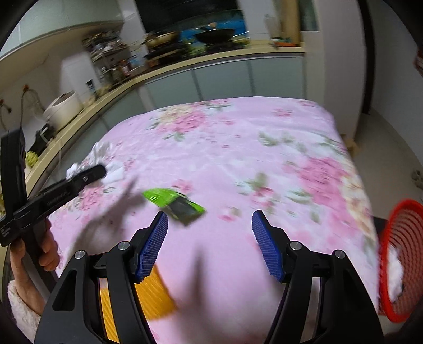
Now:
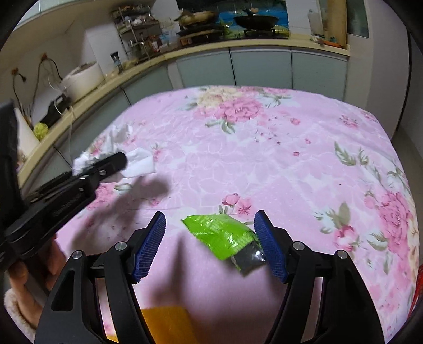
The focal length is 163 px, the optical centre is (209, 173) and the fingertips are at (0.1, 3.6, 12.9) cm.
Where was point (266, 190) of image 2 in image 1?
[201, 173]
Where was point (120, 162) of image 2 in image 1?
[99, 172]
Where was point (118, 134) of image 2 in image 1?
[100, 149]
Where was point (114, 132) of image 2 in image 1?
[97, 149]
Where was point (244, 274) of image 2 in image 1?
[185, 225]
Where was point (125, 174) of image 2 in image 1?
[104, 181]
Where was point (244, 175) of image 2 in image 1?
[187, 167]
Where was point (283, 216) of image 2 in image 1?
[211, 188]
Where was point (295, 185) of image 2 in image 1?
[222, 167]
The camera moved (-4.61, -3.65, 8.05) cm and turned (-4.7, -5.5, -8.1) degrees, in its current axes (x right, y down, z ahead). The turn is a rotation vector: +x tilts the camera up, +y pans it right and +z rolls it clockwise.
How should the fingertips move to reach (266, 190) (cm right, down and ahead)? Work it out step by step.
In image 1: (201, 173)
Lens distortion: too large to triangulate
Depth ≈ 15.9 cm
Right of the camera ≈ 5.8 cm
Down from the camera ≈ 1.7 cm
Offset = (right, down, depth) − fingertips = (5.8, 1.7, 15.9) − (0.1, 3.6, 12.9) = (5.7, -1.9, 3.0) cm
Between the fingers? no
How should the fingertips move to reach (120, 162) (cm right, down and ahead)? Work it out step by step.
In image 1: (99, 172)
Lens distortion: too large to triangulate
Depth ≈ 14.9 cm
Right of the camera ≈ -9.2 cm
Down from the camera ≈ -1.2 cm
Offset = (right, down, depth) − fingertips = (-9.2, -1.2, 14.9) − (0.1, 3.6, 12.9) = (-9.3, -4.8, 2.0) cm
Between the fingers? no
